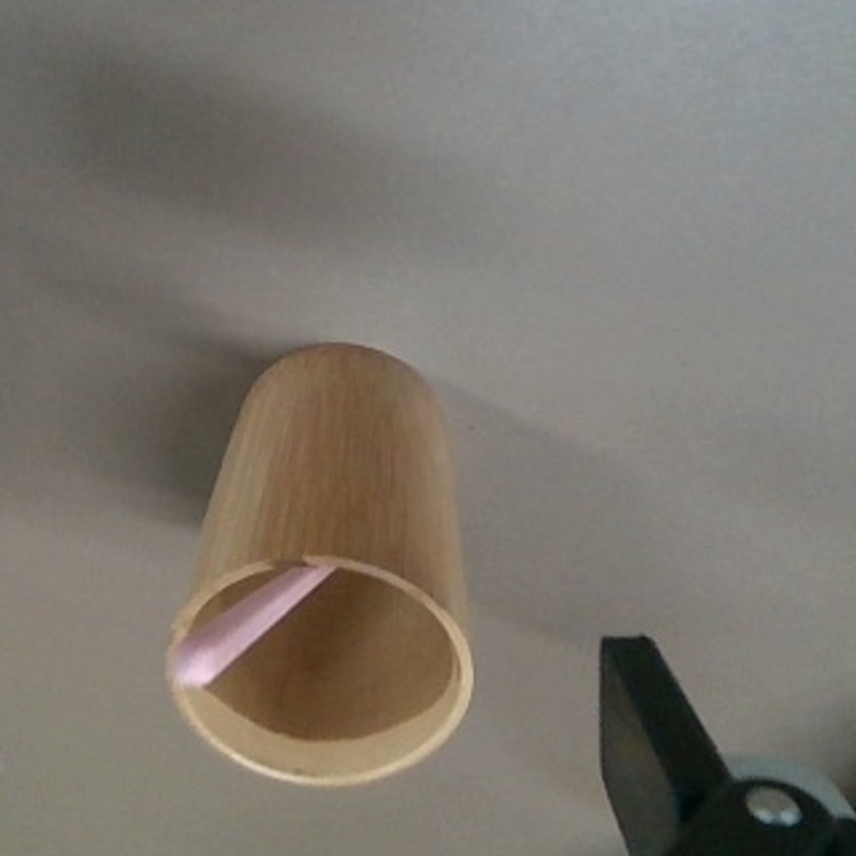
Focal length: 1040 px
### How far is the pale-pink chopstick at (239, 627) from where the fingertips are in centimeters? A rough figure will do. Write numbers in words.
thirteen centimetres

